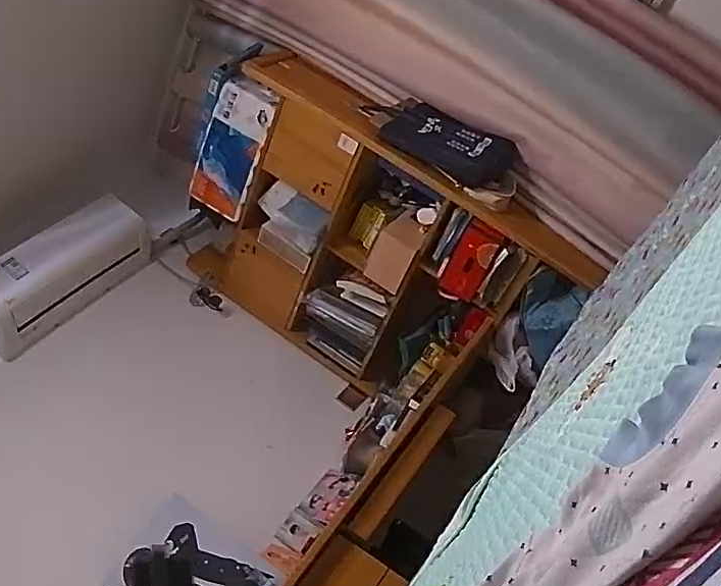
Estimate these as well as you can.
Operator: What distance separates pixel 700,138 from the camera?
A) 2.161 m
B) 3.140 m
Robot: A
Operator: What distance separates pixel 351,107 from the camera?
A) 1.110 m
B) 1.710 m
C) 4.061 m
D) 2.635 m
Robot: D
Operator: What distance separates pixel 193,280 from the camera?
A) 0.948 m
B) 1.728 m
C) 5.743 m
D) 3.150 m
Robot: D
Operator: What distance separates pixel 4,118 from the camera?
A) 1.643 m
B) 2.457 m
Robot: B
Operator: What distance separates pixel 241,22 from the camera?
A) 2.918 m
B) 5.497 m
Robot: A
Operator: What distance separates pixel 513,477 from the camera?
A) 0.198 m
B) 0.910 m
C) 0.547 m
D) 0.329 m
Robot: B
